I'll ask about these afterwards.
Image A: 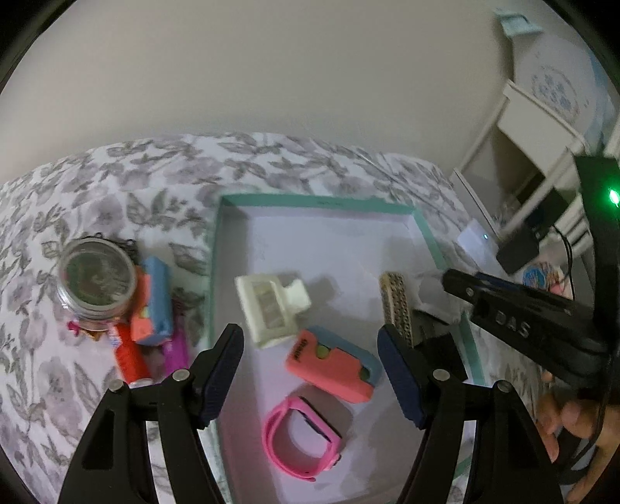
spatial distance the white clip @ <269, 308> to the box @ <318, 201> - 13.0 cm
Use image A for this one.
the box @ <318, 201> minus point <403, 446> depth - 9.4 cm
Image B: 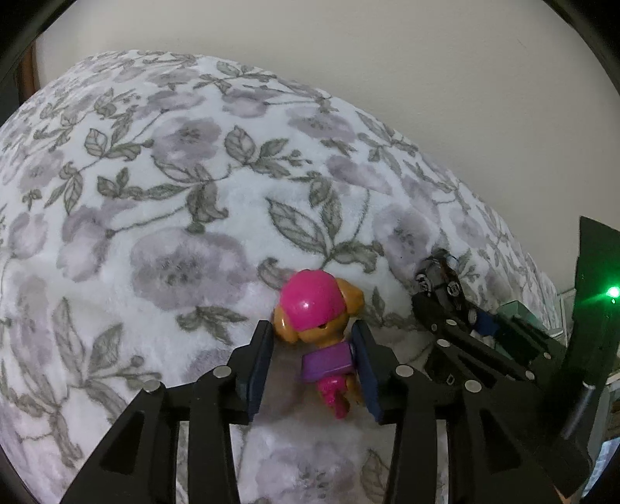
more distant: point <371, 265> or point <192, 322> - Point <371, 265>
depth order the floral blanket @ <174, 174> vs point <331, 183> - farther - Point <331, 183>
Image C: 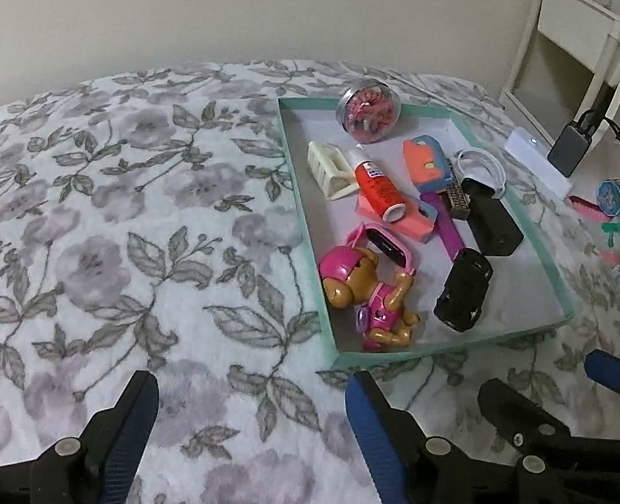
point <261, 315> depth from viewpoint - 24.6 cm
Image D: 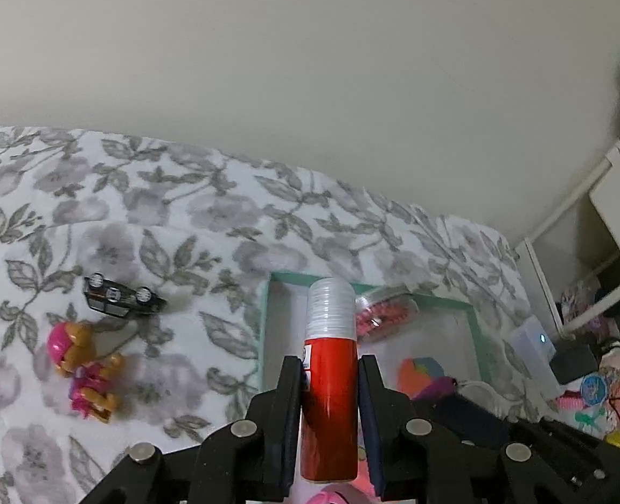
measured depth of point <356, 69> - 35.5 cm
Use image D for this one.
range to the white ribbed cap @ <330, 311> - 11.9 cm
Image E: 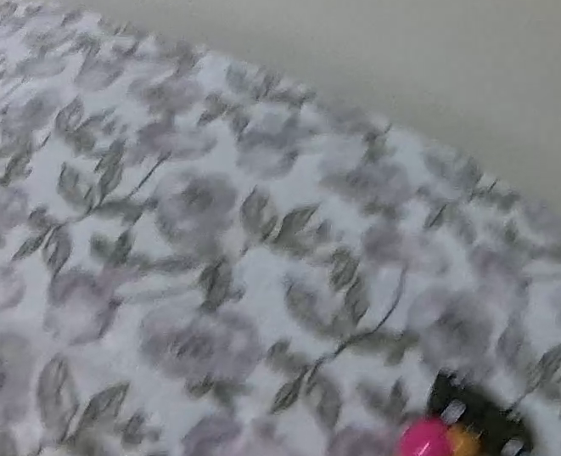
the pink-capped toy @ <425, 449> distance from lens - 24.8 cm
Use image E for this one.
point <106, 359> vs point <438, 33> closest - Point <106, 359>
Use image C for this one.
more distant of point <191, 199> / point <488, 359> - Point <191, 199>
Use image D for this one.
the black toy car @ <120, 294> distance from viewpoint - 22.5 cm
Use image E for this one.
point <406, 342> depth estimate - 32.6 cm
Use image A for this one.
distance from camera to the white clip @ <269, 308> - 16.7 cm
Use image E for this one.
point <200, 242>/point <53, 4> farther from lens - Point <53, 4>
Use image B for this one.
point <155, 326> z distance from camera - 10.8 cm
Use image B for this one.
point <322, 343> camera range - 11.4 cm
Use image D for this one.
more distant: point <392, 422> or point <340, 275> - Point <340, 275>
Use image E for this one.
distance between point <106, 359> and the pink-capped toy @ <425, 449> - 19.3 cm
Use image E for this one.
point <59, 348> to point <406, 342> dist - 22.2 cm
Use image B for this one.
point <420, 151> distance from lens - 27.4 cm
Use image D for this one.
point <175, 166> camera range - 36.5 cm
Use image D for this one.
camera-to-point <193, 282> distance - 28.1 cm
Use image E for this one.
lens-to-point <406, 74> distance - 47.4 cm
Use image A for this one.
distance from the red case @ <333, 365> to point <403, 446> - 10.6 cm
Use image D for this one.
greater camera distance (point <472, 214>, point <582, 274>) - Point <582, 274>
